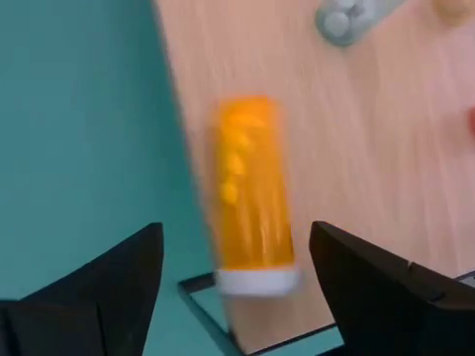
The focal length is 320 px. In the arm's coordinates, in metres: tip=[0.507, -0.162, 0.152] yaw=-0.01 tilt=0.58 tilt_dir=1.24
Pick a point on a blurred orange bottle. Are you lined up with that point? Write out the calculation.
Blurred orange bottle: at (253, 193)
Spot straight below the gripper: (236, 233)
Error right in the image ≈ 0.004 m
Error up in the image ≈ 0.013 m
Image right, in the arm's axes = (cos(yaw), sin(yaw)) = (cos(-0.01), sin(-0.01)) = (1.000, -0.010)
Image up, in the arm's axes = (-sin(yaw), cos(yaw)) = (0.010, 1.000)
Move = error right × image right + error up × image up = 0.004 × (1.000, -0.010) + 0.013 × (0.010, 1.000) = (0.004, 0.013) m
New position = tip + move = (0.507, -0.162) + (0.004, 0.013) = (0.511, -0.149) m
Length of the move = √(0.004² + 0.013²) = 0.014 m
Lined up (within 0.02 m)? 0.014 < 0.02, so yes
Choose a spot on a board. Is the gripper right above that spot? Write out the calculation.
Board: at (382, 178)
Spot straight below the gripper: (236, 233)
Error right in the image ≈ 0.068 m
Error up in the image ≈ 0.024 m
Image right, in the arm's axes = (cos(yaw), sin(yaw)) = (cos(-0.01), sin(-0.01)) = (1.000, -0.010)
Image up, in the arm's axes = (-sin(yaw), cos(yaw)) = (0.010, 1.000)
Move = error right × image right + error up × image up = 0.068 × (1.000, -0.010) + 0.024 × (0.010, 1.000) = (0.068, 0.023) m
New position = tip + move = (0.507, -0.162) + (0.068, 0.023) = (0.575, -0.139) m
Length of the move = √(0.068² + 0.023²) = 0.072 m
Lined up (within 0.02 m)? 0.072 ≥ 0.02, so no
